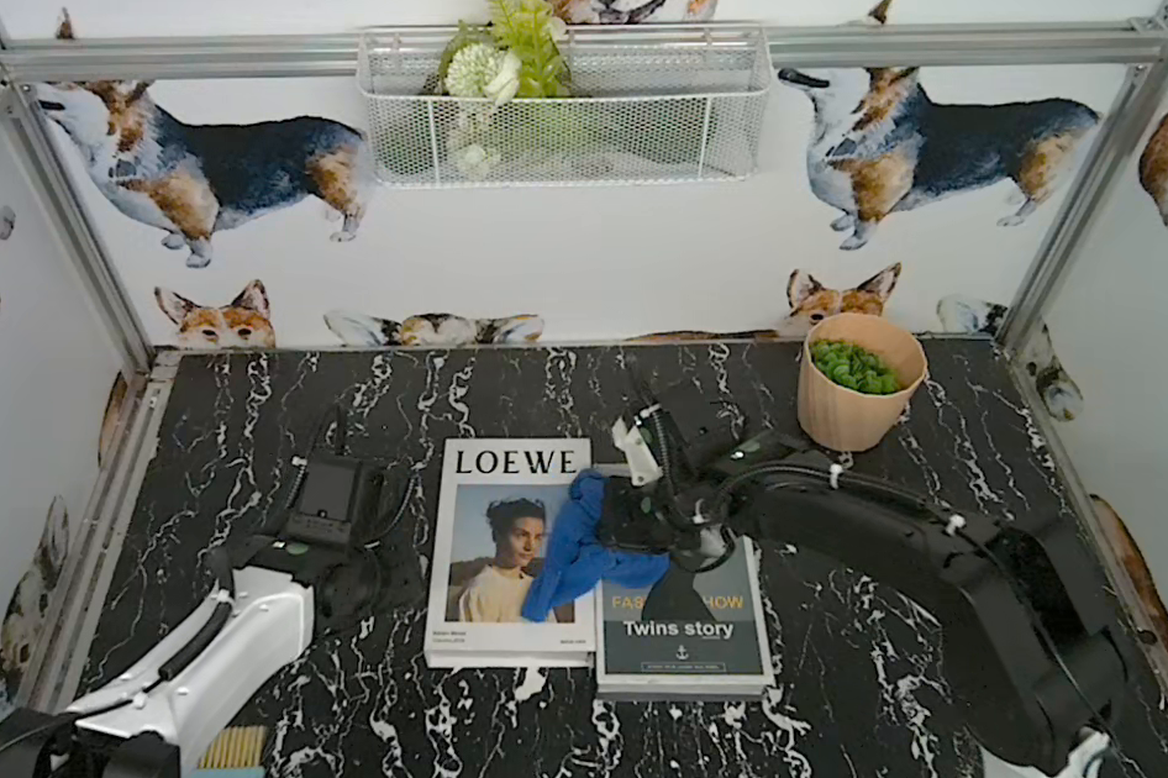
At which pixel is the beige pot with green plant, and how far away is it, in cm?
(859, 374), 105.3 cm
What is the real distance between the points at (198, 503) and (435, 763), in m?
0.43
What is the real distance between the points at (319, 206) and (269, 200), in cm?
5.7
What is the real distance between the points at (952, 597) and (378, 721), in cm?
58.8
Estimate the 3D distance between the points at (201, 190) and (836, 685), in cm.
89.2
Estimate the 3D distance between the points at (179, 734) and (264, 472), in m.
0.66
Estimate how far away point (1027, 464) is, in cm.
111.6
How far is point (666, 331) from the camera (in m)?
1.28
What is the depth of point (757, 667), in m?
0.90
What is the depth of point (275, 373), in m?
1.22
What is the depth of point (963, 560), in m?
0.55
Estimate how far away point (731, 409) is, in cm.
117.4
